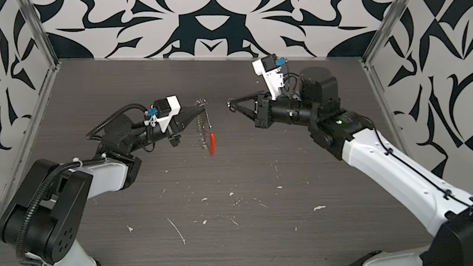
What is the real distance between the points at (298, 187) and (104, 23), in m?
0.82
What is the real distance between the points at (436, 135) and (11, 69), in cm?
126.7
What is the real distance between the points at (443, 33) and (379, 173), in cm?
62.2
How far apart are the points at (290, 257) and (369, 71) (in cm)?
80.2
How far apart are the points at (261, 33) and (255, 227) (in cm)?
66.5
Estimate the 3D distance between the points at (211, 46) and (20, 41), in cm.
64.6
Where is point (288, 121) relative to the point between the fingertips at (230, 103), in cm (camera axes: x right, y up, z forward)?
11.0, -3.5, -7.9
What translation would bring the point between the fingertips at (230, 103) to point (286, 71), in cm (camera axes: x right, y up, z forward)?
10.7, 6.9, -7.8
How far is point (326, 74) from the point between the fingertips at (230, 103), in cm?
22.6
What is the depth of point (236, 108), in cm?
74.9
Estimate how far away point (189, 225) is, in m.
0.86
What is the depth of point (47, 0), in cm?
109.1
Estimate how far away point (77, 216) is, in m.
0.50
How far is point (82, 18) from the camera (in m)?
1.15
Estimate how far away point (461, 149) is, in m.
0.85
